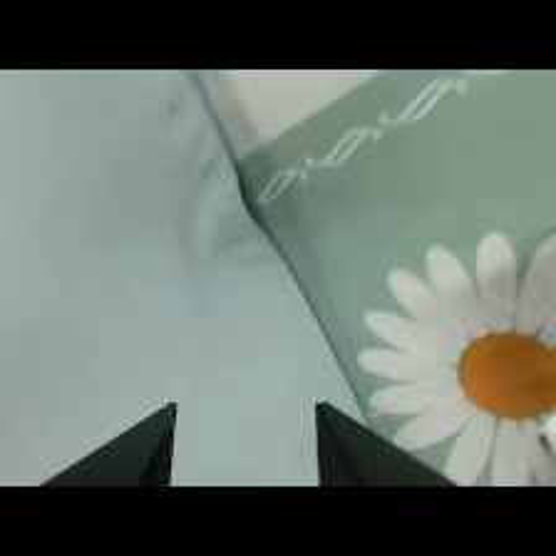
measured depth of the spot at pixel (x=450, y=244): 22.6 cm
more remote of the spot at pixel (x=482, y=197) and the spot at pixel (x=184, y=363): The spot at pixel (x=184, y=363)
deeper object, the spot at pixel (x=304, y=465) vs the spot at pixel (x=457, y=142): The spot at pixel (x=304, y=465)
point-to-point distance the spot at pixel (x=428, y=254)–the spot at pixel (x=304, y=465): 13.1 cm
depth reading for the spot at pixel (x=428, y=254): 23.1 cm
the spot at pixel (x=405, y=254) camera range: 23.5 cm
